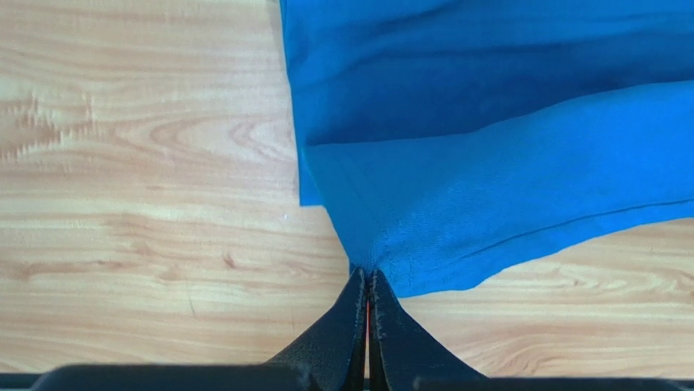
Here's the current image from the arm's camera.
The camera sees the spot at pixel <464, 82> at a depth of 9.8 in.
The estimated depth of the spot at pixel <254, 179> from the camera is 10.7 in.
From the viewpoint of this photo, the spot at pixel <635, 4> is 9.4 in away.
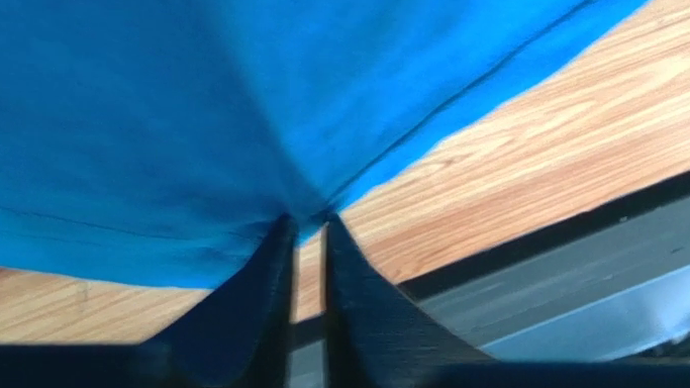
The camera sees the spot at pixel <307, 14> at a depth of 3.6 in.
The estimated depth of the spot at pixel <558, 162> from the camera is 7.0 in.
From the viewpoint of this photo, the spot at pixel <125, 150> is 4.1 in away.
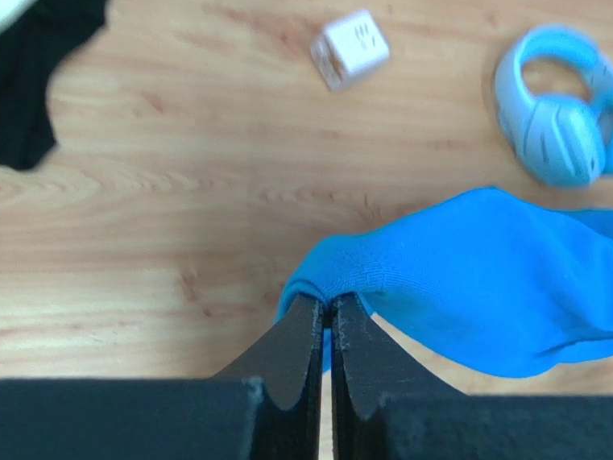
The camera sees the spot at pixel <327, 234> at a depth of 21.9 in.
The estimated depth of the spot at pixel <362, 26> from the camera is 21.1 in.
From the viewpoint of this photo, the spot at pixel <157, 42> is 20.8 in away.
